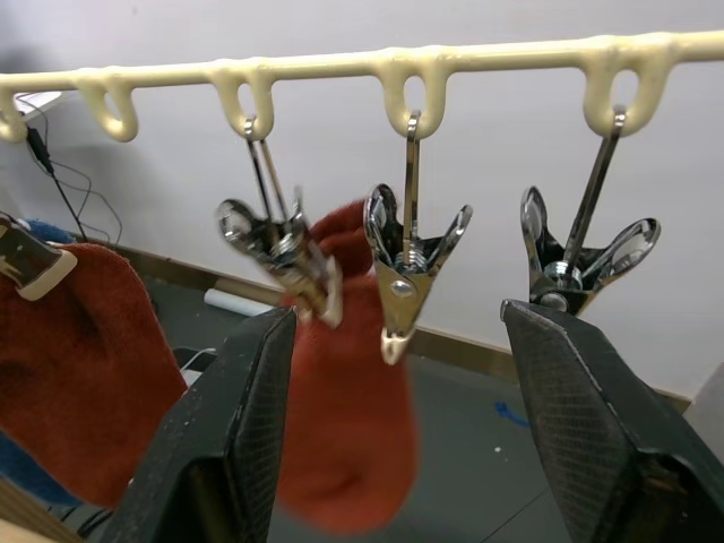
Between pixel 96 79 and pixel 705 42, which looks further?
pixel 96 79

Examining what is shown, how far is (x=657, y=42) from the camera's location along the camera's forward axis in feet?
0.377

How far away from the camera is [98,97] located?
160 mm

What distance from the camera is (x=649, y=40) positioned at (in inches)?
4.56

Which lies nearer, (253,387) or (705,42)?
(253,387)

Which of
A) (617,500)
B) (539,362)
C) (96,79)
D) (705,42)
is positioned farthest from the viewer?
(96,79)

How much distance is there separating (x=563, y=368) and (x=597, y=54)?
93mm

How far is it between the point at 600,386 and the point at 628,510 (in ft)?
0.055

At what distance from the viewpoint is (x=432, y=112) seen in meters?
0.147

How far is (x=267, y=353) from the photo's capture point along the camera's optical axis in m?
0.080

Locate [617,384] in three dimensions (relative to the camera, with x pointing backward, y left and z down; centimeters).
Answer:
(-6.7, -3.9, 1.7)

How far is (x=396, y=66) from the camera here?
13.7 centimetres

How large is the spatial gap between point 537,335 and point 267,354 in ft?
0.171

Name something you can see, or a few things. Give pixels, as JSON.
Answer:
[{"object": "empty clips", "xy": [410, 265]}]

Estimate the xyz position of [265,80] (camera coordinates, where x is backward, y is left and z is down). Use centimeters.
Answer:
(-15.5, 3.3, -6.7)

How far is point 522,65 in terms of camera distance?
12.9cm

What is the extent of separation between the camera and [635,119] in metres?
0.132
